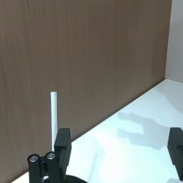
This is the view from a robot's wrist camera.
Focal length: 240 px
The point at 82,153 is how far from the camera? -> 18.1 inches
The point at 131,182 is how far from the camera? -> 15.7 inches
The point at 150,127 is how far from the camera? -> 21.9 inches
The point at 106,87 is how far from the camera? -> 22.3 inches
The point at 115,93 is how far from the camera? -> 23.7 inches
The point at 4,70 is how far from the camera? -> 14.0 inches
